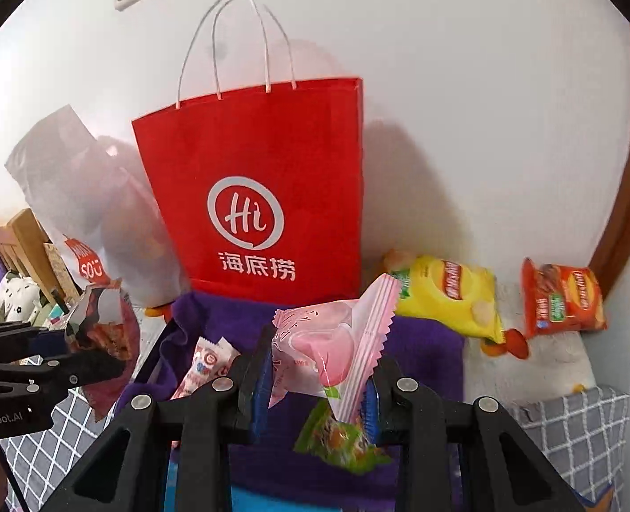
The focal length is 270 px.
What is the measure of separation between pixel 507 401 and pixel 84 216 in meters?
0.55

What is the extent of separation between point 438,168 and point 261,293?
0.902 ft

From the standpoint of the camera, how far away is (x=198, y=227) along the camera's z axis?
0.28m

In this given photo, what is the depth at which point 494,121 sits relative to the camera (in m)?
0.26

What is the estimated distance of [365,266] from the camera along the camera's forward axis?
411mm

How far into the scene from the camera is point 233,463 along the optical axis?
198 millimetres

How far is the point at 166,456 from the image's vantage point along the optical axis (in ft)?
0.19

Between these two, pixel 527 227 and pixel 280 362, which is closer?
pixel 280 362

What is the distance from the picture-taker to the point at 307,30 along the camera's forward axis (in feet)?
0.78

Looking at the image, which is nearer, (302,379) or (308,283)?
(302,379)

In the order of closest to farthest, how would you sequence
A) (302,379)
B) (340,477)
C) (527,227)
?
1. (302,379)
2. (340,477)
3. (527,227)

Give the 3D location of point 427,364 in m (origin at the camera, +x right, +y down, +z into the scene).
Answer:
(0.123, 0.117, 0.264)

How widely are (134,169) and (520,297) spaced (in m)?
0.67

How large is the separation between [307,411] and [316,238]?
175mm

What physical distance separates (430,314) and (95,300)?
32.1 cm

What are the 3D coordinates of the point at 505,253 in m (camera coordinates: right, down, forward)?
(0.300, -0.007, 0.356)

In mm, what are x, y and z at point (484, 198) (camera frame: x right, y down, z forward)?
(235, -81, 321)

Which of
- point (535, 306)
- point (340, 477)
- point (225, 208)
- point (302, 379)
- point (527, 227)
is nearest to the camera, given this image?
point (302, 379)

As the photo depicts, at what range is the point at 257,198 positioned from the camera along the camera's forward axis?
0.805 feet

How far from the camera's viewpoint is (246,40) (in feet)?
0.83

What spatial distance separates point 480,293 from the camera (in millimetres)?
310

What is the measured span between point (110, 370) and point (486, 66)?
1.455 ft

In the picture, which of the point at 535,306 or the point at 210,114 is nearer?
the point at 210,114
